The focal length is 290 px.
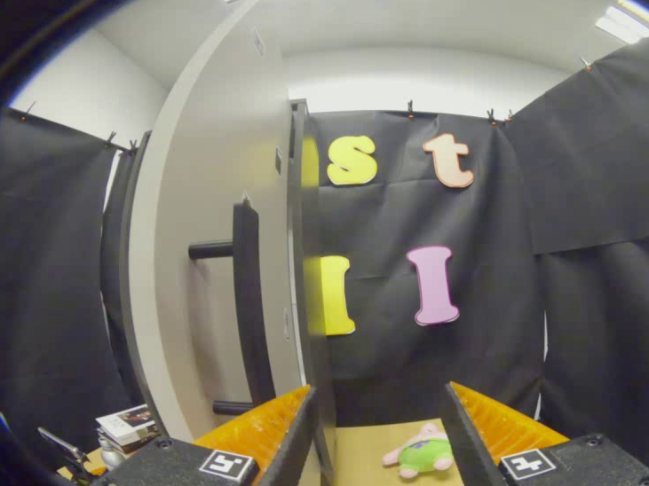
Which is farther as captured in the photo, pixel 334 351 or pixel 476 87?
pixel 476 87

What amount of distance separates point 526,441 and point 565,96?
1.110 m

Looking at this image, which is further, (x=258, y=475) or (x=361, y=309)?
(x=361, y=309)

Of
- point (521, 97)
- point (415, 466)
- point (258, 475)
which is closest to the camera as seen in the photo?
point (258, 475)

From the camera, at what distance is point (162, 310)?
0.103m

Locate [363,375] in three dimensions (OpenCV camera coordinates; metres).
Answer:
(0.116, 0.496, 0.849)

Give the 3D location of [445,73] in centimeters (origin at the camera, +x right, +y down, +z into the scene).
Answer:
(53.5, -100.4, 111.9)

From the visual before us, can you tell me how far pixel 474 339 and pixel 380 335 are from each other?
1.053 ft

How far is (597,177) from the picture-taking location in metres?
0.527

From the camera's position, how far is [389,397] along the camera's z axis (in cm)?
81.8

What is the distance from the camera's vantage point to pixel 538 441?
2.12 inches

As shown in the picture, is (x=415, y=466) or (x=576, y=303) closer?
(x=415, y=466)

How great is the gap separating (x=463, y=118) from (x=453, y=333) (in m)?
1.008

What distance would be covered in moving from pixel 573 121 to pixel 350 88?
947 mm

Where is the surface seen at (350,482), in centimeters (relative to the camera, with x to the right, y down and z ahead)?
(2.3, 60.1, 42.5)

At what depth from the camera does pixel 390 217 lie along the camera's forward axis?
3.178 ft

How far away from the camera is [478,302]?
825 mm

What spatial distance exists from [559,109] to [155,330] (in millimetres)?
1145

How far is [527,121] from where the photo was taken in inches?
31.67

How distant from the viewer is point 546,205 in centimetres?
76.3

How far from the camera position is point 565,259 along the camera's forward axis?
0.672 meters

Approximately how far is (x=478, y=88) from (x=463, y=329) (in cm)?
127.2

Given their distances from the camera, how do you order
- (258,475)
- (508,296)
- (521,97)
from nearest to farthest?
(258,475)
(508,296)
(521,97)
